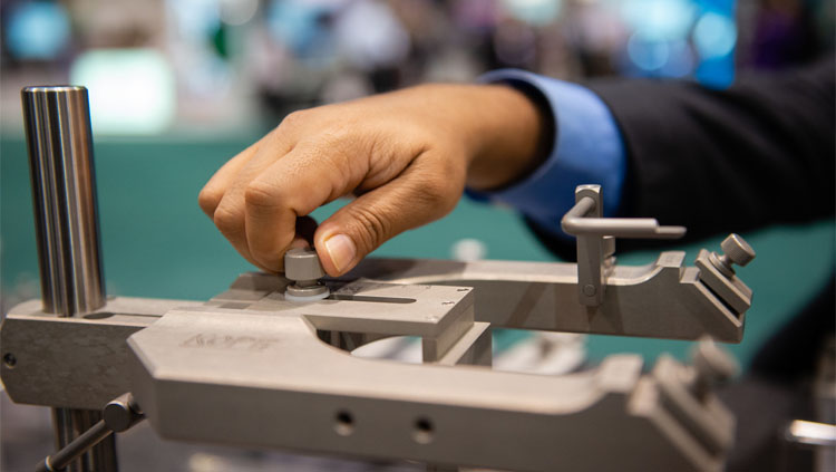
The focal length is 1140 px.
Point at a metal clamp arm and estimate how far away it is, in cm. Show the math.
Location: (614, 224)
Opposite edges: (563, 217), (684, 234)
Span in the image = √((684 - 563)² + (234 - 217)²) = 122 px
Real span ≈ 5.0 cm
Depth = focal length · real span / span in the image = 1140 · 5.0 / 122 = 46.7 cm
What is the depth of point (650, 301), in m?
0.529
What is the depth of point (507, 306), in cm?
55.1
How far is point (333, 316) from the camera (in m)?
0.486
